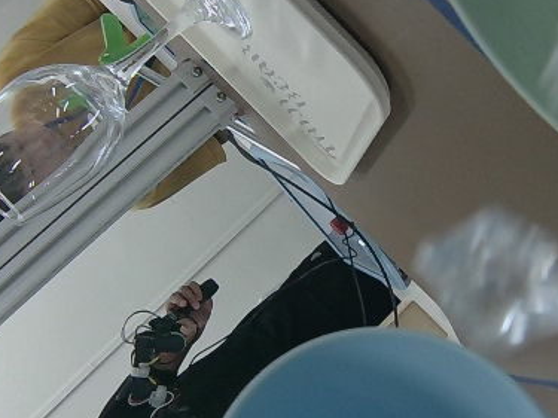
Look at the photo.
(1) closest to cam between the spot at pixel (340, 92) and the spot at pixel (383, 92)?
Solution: The spot at pixel (383, 92), I think.
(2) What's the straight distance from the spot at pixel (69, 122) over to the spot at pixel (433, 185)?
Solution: 22.7 centimetres or so.
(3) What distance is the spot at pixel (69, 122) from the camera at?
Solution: About 43.7 centimetres.
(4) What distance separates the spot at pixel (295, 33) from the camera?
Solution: Around 41.4 centimetres.
